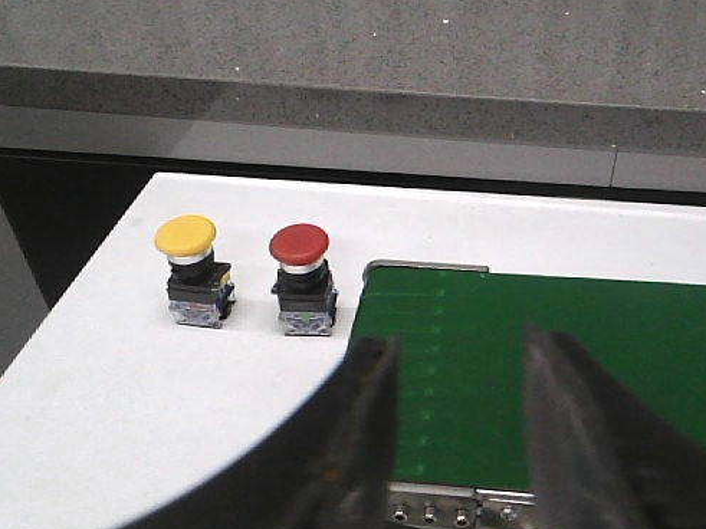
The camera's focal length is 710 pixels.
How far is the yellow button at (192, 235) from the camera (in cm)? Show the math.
Actual span ≈ 3.7 cm
Edge pixels: (156, 235), (214, 235)
Apparent span = 214 − 156 = 58 px
Distance = focal length × actual span / apparent span = 710 × 3.7 / 58 = 45.3 cm
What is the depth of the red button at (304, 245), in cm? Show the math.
Actual span ≈ 3.7 cm
Edge pixels: (271, 245), (328, 245)
Apparent span = 328 − 271 = 57 px
Distance = focal length × actual span / apparent span = 710 × 3.7 / 57 = 46.1 cm
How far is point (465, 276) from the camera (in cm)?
45.1
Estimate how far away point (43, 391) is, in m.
0.46
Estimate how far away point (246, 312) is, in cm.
52.2
